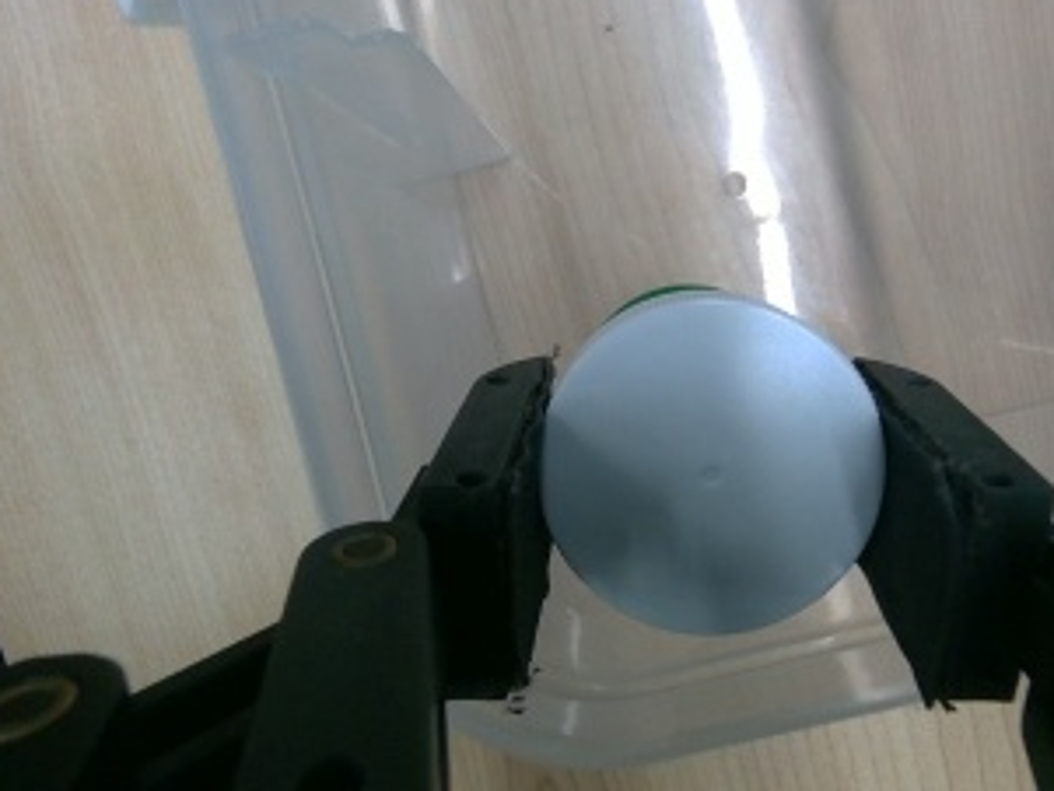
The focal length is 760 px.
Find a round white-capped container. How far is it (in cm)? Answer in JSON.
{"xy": [709, 460], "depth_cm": 8.4}
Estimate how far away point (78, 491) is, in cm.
19.9
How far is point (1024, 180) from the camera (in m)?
0.190
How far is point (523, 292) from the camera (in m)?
0.193
